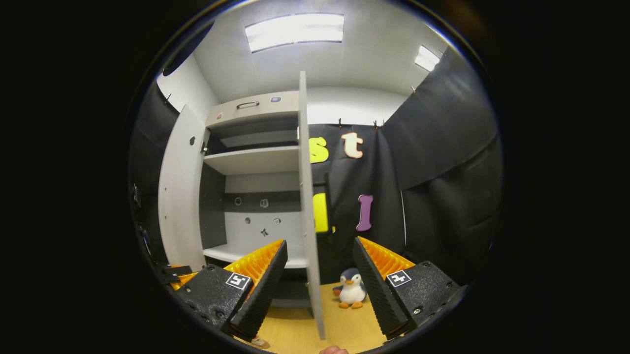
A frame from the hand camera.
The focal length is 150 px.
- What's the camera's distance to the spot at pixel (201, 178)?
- 20.3in.
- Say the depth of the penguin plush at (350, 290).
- 17.5in.
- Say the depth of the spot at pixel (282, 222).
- 30.3in.
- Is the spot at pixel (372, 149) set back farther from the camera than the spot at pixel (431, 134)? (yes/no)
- Yes.
